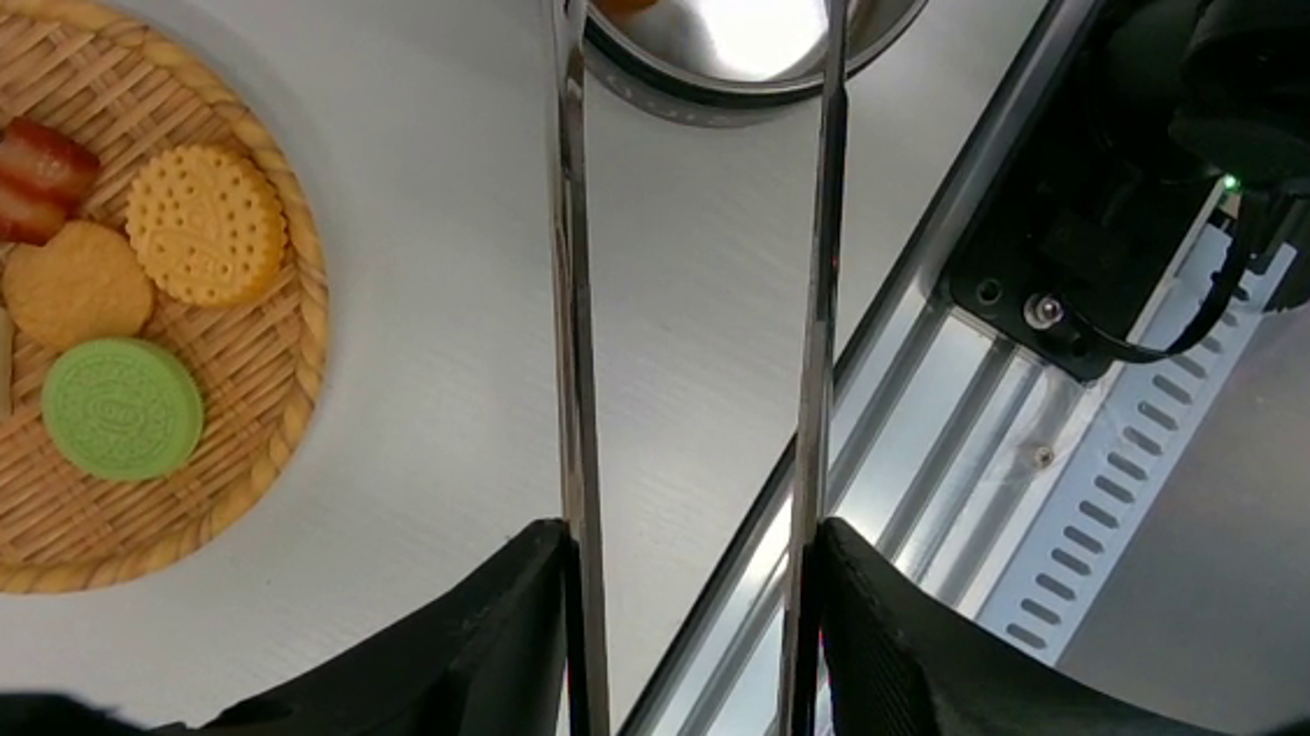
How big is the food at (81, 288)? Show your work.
Real size ≈ 4.1 cm
Edge pixels: (13, 322), (136, 261)
Apparent size = sqrt((136 - 13)^2 + (322 - 261)^2) = 137 px
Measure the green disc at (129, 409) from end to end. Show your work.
Real size ≈ 4.6 cm
Edge pixels: (43, 409), (201, 409)
Apparent size = 201 - 43 = 158 px
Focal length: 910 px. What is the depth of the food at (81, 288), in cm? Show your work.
Distance = focal length * real size / apparent size = 910 * 4.1 / 137 = 27.2 cm
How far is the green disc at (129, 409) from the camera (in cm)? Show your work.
Distance = focal length * real size / apparent size = 910 * 4.6 / 158 = 26.5 cm
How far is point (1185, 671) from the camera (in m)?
0.360
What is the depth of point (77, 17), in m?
0.255
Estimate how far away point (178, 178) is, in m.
0.260
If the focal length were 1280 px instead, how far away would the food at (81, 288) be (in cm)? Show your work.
Distance = focal length * real size / apparent size = 1280 * 4.1 / 137 = 38.3 cm
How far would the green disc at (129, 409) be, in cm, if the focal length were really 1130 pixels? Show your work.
Distance = focal length * real size / apparent size = 1130 * 4.6 / 158 = 32.9 cm
